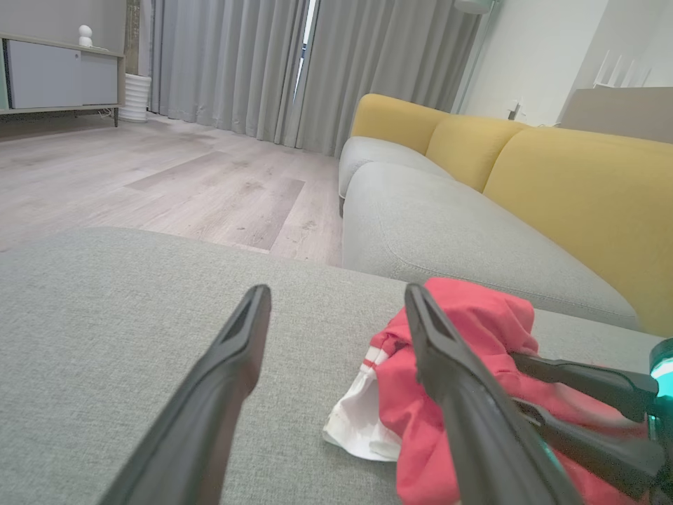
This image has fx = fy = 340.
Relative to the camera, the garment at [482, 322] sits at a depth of 8.4 in.
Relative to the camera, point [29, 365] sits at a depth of 7.9 in.
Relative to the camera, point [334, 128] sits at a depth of 137.0 in.
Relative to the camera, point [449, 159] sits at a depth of 82.6 in.
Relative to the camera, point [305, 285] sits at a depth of 14.5 in.
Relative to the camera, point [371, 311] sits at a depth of 13.6 in.
